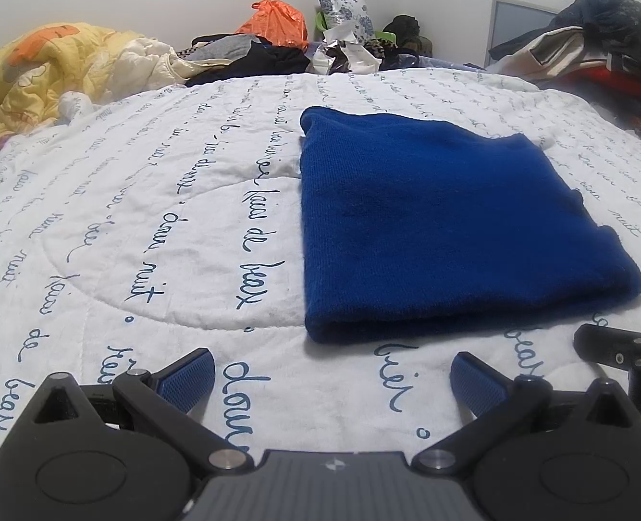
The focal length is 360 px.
Range to the surface at <576, 33>, in m? Tell me briefly.
The distance between the lens and the surface at <576, 33> is 1.129 m.
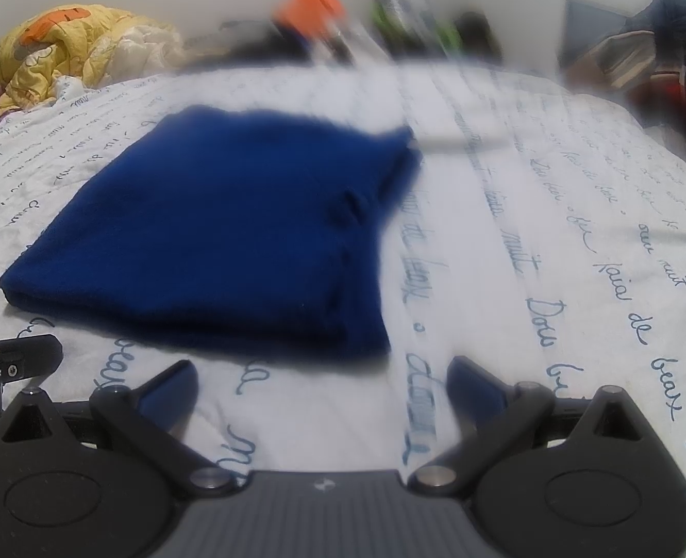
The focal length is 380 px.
Range to the surface at <81, 203>, in m? Tell me briefly.
The distance between the lens and the surface at <81, 203> is 0.209 m.
